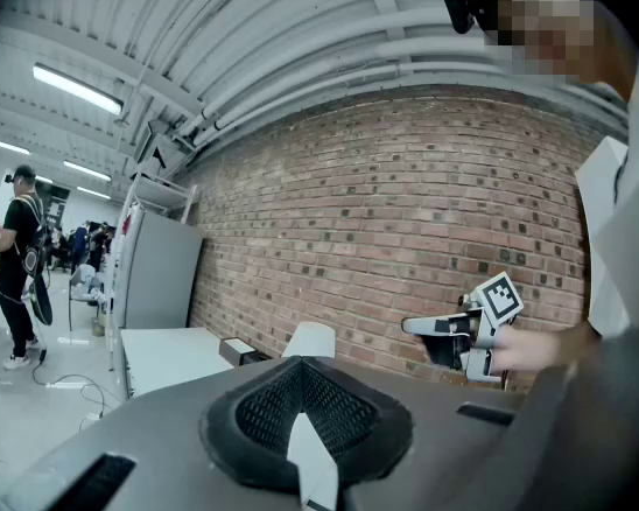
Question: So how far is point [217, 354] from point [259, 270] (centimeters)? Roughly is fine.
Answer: 56

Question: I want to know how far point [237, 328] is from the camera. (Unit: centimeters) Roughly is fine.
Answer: 97

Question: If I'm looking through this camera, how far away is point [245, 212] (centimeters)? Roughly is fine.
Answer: 118

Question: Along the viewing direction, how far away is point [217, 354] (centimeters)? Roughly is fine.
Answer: 82

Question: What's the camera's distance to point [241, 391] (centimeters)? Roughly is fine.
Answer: 6

